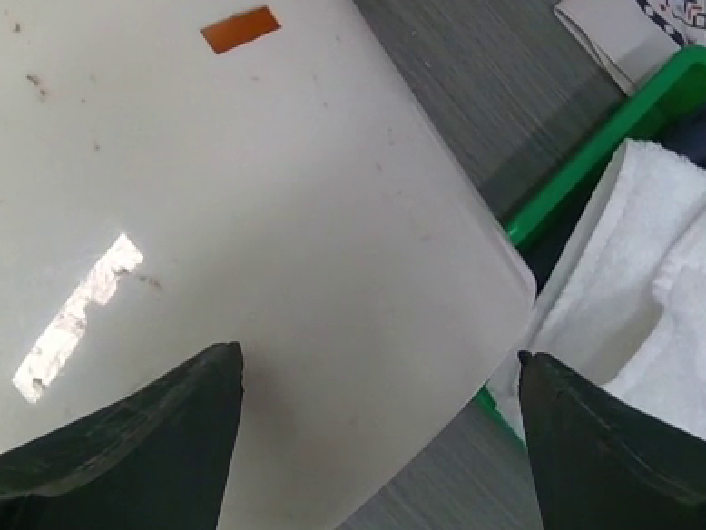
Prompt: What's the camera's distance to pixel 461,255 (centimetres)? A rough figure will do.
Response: 18 cm

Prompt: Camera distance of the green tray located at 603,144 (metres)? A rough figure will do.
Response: 0.36 m

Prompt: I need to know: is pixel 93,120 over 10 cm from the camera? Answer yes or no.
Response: yes

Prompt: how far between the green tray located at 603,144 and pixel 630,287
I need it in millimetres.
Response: 86 mm

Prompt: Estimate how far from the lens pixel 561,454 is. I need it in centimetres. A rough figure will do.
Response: 11 cm

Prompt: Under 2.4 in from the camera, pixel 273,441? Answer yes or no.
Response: no

